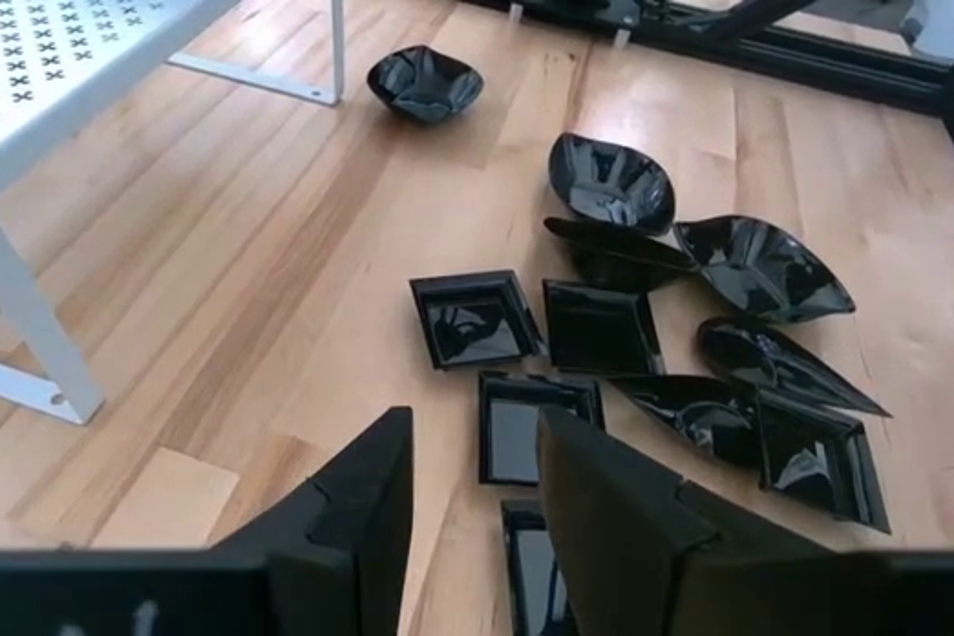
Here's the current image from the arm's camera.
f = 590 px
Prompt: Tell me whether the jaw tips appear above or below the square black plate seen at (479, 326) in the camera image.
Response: below

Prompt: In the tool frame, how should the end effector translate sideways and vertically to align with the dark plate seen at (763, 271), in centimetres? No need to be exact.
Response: 19 to the right; 3 down

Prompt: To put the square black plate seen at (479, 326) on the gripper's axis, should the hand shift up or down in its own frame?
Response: down

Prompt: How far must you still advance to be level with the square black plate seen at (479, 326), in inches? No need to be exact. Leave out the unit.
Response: 8

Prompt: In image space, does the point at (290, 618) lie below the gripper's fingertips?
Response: yes

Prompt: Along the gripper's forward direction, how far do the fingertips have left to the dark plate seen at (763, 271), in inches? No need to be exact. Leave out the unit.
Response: 10

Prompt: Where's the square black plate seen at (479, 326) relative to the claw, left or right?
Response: right

